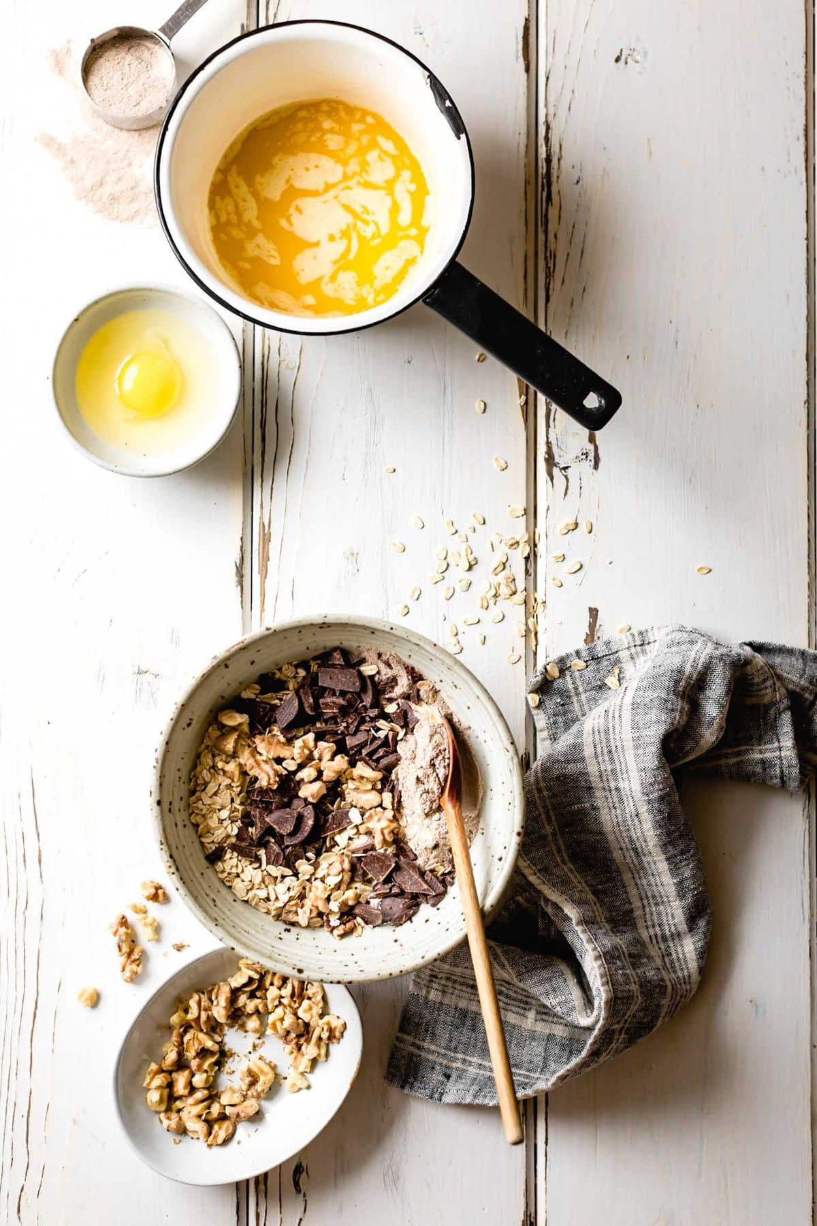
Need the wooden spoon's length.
239 millimetres
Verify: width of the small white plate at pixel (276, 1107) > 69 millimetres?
Yes
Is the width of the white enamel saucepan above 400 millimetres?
No
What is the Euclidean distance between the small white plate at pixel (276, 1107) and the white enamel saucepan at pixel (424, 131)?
603 millimetres
